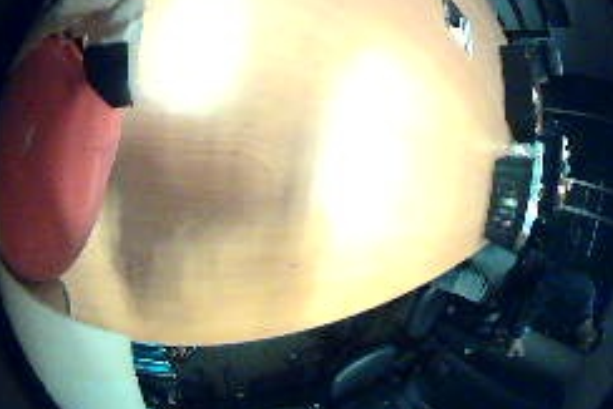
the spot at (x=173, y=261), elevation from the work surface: 0 mm.
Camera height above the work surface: 186 mm.
